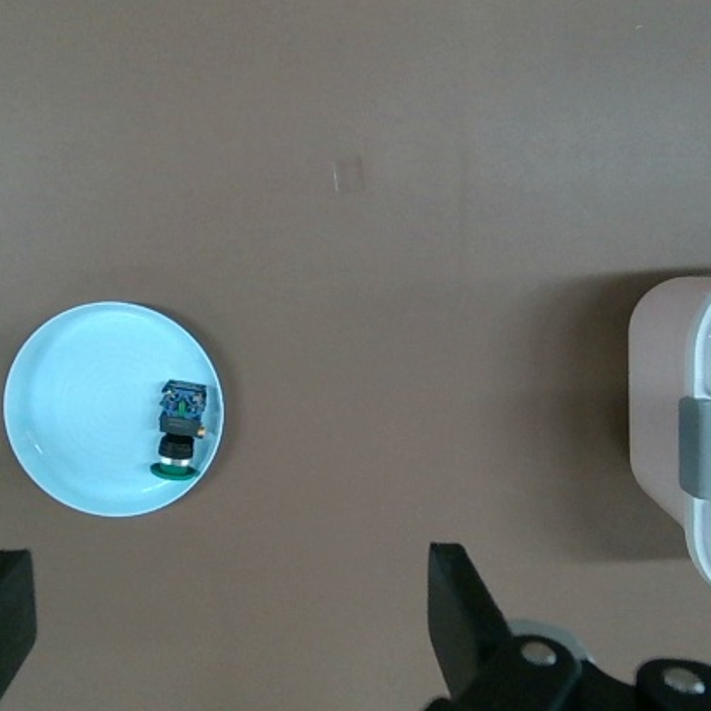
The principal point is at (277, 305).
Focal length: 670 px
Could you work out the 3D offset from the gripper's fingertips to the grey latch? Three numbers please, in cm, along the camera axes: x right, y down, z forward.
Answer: (28.2, 1.1, 25.0)
